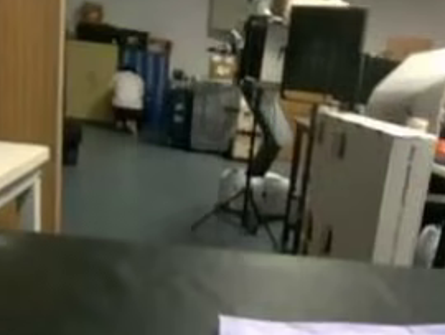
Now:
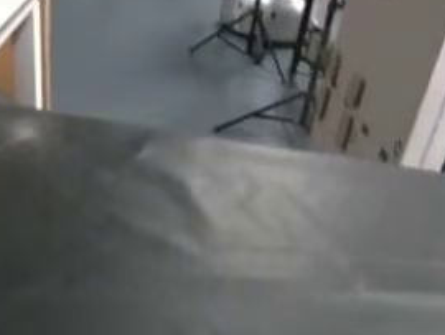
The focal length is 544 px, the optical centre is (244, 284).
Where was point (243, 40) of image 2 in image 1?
[238, 216]
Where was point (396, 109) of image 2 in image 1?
[357, 249]
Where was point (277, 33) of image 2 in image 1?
[269, 209]
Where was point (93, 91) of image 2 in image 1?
hidden
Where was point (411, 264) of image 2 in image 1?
[291, 313]
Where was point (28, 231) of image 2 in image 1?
out of view
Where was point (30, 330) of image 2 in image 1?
out of view
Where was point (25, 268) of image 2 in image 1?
out of view
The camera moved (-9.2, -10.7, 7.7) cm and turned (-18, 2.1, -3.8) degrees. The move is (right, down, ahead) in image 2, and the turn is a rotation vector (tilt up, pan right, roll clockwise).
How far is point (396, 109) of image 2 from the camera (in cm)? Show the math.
Match in image 1: (357, 249)
Lens distortion: small
Corrected for the turn = (357, 249) rotated by (18, -2.1, 3.8) degrees = (352, 77)
Shift in x = 352 − 396 = -44 px
Pixels from centre = 352 − 244 = 108 px
Depth = (focal length × move right − pixels from centre × move ahead) ÷ shift = (544 × (-9.2) − 108 × 7.7) ÷ (-44) = (-5004.8 − 831.6) ÷ (-44) = -5836.4 ÷ (-44) = 132.6 cm
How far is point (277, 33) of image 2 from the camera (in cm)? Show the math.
Match in image 1: (269, 209)
Lens distortion: small
Corrected for the turn = (269, 209) rotated by (18, -2.1, 3.8) degrees = (262, 22)
Shift in x = 262 − 277 = -15 px
Pixels from centre = 262 − 244 = 18 px
Depth = (focal length × move right − pixels from centre × move ahead) ÷ shift = (544 × (-9.2) − 18 × 7.7) ÷ (-15) = (-5004.8 − 138.6) ÷ (-15) = -5143.4 ÷ (-15) = 342.9 cm
